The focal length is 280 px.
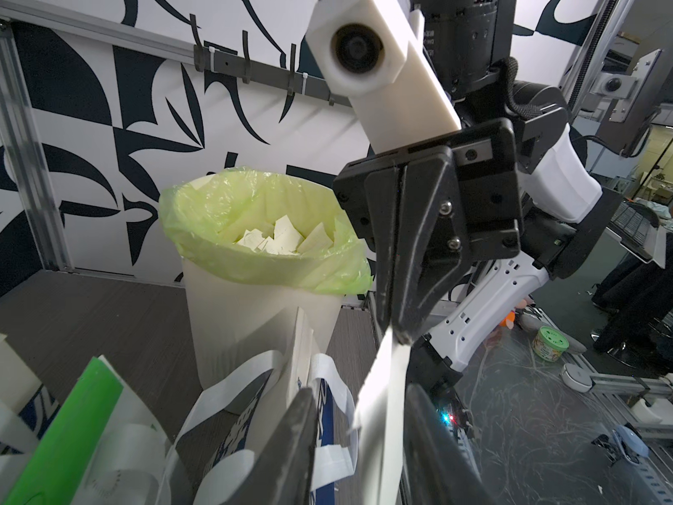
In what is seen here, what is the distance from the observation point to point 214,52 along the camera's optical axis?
0.485 m

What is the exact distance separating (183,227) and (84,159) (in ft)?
1.517

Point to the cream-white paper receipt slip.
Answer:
(380, 437)

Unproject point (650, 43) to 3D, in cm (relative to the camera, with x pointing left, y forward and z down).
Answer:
(-57.8, 46.4, -36.0)

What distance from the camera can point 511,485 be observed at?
44.3 cm

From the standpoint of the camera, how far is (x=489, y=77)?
0.187 m

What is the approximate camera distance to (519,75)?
1.747 feet

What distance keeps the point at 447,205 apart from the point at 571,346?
0.835 metres

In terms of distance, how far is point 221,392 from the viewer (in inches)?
11.14

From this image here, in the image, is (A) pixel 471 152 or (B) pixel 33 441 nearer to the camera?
(A) pixel 471 152

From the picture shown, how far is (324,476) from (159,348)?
433 mm

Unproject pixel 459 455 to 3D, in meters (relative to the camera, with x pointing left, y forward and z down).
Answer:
(-0.029, 0.066, 0.045)

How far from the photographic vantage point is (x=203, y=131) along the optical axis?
57.4 centimetres

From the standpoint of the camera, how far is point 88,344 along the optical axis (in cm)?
52.2

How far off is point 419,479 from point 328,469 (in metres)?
0.204

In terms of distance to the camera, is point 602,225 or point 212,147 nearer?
point 602,225

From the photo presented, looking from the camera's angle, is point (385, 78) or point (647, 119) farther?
point (647, 119)

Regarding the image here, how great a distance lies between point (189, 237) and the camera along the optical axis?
12.31 inches
